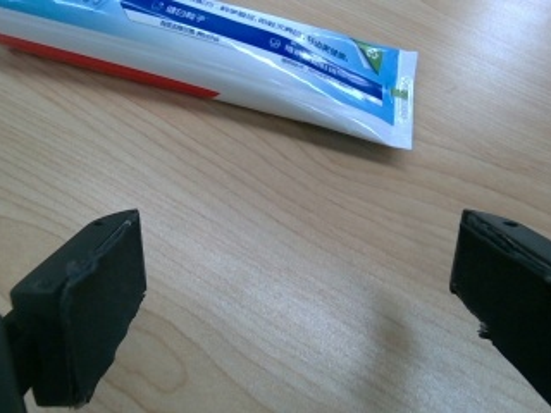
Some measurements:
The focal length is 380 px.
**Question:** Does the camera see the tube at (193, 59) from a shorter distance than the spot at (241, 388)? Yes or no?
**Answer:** no

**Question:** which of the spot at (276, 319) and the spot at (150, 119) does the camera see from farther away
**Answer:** spot at (150, 119)

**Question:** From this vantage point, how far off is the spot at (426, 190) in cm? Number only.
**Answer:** 14.7

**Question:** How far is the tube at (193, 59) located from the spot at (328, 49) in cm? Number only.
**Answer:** 5.6

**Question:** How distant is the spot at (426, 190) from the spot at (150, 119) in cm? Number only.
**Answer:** 11.5

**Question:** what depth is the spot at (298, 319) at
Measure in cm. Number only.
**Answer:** 11.8

